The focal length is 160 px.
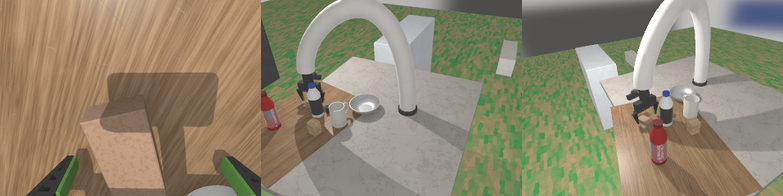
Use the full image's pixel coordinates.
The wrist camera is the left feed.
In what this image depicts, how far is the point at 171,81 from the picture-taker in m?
0.094

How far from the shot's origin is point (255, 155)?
4.53 inches

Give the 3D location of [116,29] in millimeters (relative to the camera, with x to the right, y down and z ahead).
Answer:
(-7, -37, 84)

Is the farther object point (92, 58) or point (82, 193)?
point (82, 193)

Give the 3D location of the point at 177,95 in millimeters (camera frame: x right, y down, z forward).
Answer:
(30, -1, 98)

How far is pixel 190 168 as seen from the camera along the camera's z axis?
122mm

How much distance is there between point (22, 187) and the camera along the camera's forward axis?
13.5cm

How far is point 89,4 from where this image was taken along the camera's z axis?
0.080 metres

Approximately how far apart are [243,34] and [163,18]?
4.4cm

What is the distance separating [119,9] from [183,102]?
2.59 inches

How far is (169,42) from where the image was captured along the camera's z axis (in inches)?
3.38

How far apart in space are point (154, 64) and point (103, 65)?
3.0cm

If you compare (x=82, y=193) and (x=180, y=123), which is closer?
(x=180, y=123)

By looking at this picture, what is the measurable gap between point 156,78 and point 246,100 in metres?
0.059

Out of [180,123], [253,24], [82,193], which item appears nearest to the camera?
[253,24]

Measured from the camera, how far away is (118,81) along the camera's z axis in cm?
9.5

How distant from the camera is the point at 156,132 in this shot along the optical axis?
109 millimetres
